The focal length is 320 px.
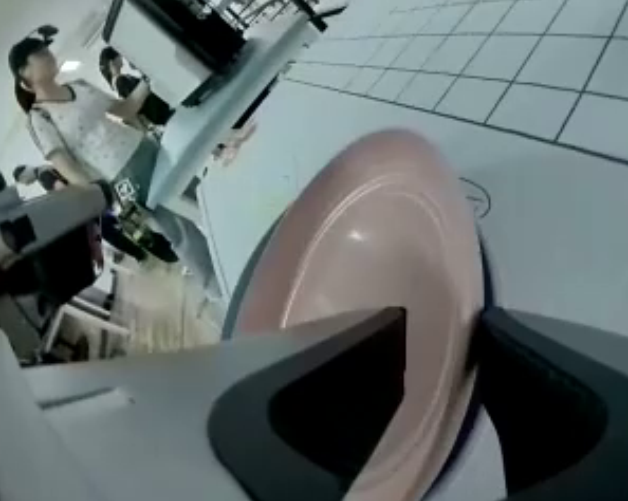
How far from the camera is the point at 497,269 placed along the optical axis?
7.02 inches

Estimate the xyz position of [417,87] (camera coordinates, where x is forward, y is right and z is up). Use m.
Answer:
(0.304, 0.105, 0.176)

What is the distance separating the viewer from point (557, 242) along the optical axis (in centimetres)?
15.2

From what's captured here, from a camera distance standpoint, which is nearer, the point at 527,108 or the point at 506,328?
the point at 506,328

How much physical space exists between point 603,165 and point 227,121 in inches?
41.11

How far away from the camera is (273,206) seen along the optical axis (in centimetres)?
43.5

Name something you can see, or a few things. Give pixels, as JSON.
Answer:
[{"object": "pink plate", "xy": [366, 263]}]

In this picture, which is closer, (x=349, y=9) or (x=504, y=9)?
(x=504, y=9)

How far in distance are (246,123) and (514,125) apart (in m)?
0.622

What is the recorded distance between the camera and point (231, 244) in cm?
48.6

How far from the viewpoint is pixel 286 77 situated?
0.666 m

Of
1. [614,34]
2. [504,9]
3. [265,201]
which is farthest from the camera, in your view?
[265,201]

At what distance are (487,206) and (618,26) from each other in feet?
0.654

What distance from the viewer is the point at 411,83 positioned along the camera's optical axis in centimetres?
31.6

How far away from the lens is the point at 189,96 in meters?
1.148

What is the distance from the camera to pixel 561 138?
161 millimetres

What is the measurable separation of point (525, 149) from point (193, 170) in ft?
3.402

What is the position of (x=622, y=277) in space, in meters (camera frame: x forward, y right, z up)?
(0.118, 0.153, -0.027)
